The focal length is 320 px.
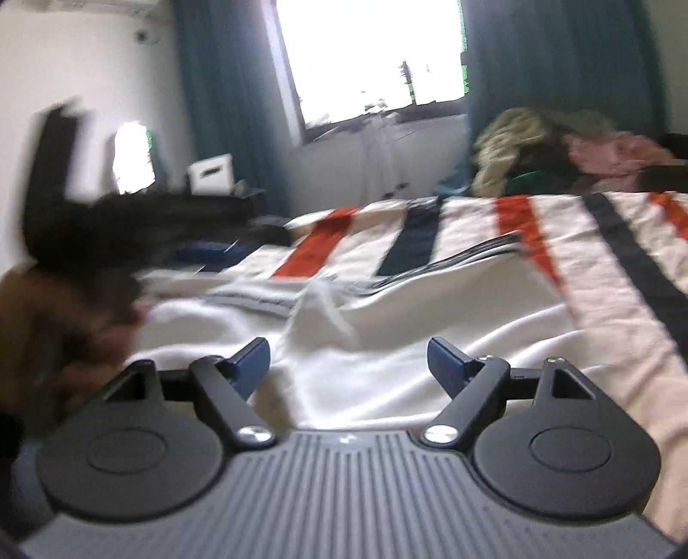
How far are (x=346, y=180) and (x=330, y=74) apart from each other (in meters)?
0.737

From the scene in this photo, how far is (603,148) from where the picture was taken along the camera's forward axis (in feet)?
3.260

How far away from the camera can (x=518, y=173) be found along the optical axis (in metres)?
1.192

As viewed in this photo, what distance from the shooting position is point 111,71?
4.119ft

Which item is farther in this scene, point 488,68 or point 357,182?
point 357,182

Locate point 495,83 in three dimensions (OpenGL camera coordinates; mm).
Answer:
(756, 967, -1359)

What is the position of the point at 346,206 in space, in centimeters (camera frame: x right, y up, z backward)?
(-2.9, 38.8, -200.6)

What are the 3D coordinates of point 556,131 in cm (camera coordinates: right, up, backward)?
(97.5, 64.7, -119.7)

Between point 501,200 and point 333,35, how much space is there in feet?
5.783

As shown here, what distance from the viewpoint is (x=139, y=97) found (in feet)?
4.955

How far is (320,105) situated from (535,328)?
2.039 metres

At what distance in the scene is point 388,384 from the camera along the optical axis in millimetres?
265

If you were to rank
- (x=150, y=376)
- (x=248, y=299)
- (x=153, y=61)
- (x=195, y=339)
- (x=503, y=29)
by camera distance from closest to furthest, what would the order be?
1. (x=150, y=376)
2. (x=195, y=339)
3. (x=248, y=299)
4. (x=503, y=29)
5. (x=153, y=61)

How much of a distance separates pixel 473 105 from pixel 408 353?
1585 millimetres

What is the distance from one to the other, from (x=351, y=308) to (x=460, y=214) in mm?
433

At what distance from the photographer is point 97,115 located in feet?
4.042

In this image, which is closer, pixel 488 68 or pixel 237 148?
pixel 488 68

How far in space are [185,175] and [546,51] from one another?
1.958 m

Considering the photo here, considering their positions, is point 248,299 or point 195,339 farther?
point 248,299

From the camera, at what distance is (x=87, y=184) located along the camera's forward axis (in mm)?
1217

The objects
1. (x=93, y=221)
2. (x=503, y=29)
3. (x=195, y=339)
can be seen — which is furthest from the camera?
(x=503, y=29)

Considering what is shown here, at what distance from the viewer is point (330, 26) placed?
5.471ft

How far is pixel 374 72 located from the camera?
174.5 centimetres
